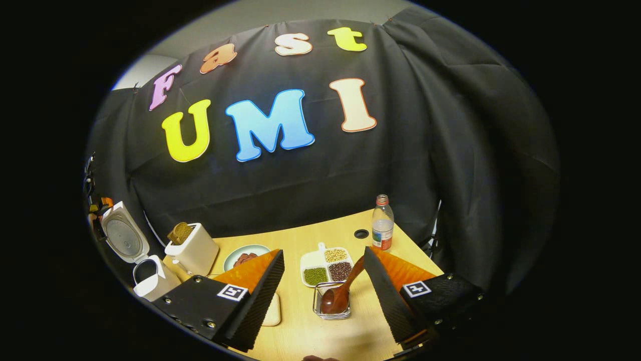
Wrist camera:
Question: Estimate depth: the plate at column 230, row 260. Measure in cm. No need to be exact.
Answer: roughly 47 cm

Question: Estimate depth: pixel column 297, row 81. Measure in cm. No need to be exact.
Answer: roughly 60 cm

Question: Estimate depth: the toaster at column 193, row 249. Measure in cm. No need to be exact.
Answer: roughly 38 cm

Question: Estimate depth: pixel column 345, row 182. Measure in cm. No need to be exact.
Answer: roughly 76 cm

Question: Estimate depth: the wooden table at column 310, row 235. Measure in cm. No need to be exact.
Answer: roughly 60 cm

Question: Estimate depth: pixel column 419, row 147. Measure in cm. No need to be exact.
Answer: roughly 68 cm

